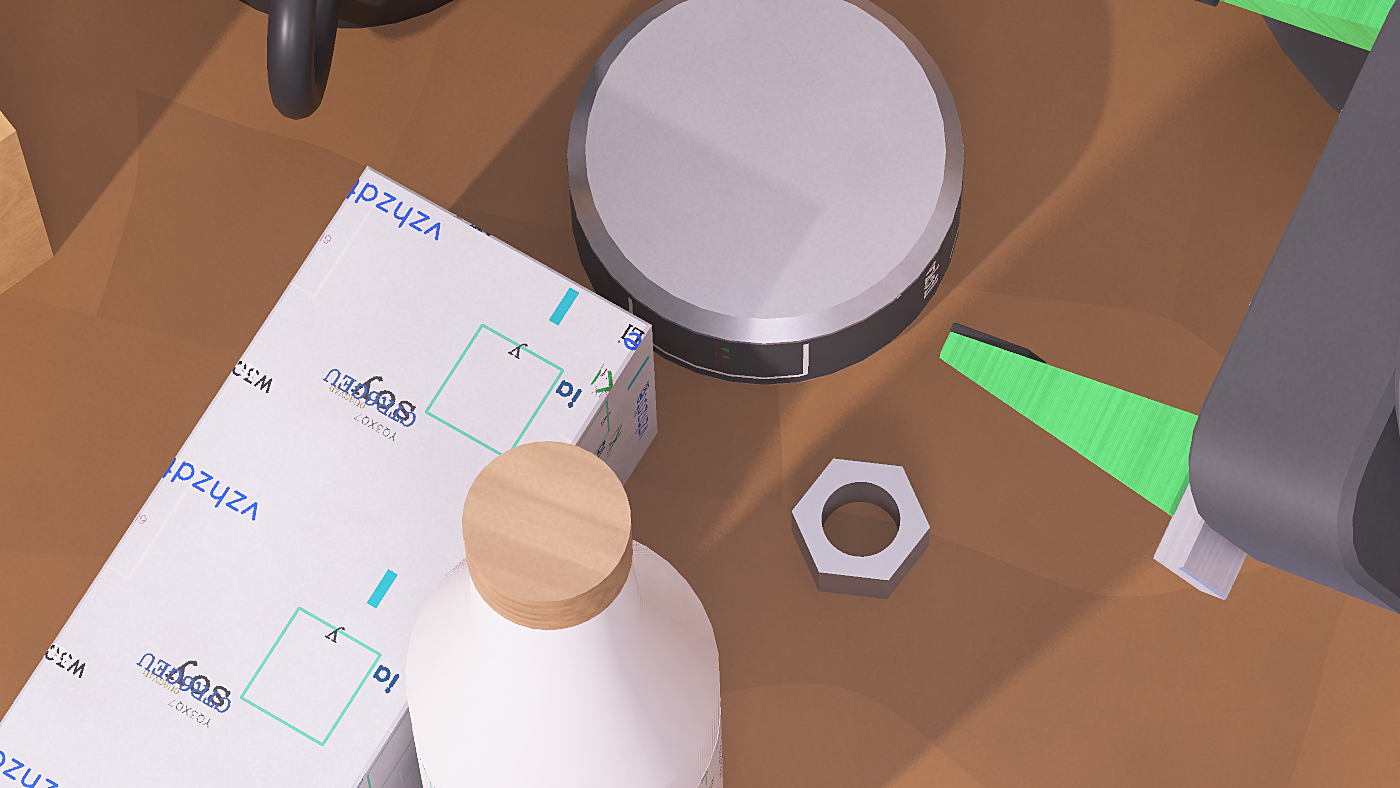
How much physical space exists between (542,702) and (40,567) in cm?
22.4

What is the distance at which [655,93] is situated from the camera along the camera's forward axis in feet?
4.53

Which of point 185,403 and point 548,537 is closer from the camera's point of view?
point 548,537

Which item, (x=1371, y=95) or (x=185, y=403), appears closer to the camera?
(x=1371, y=95)

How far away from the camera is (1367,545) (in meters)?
1.00

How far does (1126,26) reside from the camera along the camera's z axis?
1.42 meters

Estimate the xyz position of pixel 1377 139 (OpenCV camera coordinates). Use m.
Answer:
(0.106, -0.040, 1.013)

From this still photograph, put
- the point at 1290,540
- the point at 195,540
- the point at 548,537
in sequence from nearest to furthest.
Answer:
the point at 1290,540
the point at 548,537
the point at 195,540

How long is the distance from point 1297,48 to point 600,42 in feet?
0.50

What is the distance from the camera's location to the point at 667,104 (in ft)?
4.53

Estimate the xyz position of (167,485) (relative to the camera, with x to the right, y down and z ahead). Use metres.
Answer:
(-0.109, 0.019, 1.317)

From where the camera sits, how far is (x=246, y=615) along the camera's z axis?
51.49 inches

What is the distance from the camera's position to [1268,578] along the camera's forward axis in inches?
54.38

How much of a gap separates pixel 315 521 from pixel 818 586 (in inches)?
4.83

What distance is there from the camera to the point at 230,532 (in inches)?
51.72

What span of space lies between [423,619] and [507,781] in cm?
3.8

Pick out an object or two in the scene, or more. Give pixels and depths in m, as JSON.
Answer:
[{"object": "nut", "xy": [868, 489], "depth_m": 1.379}]

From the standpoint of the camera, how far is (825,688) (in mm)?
1374
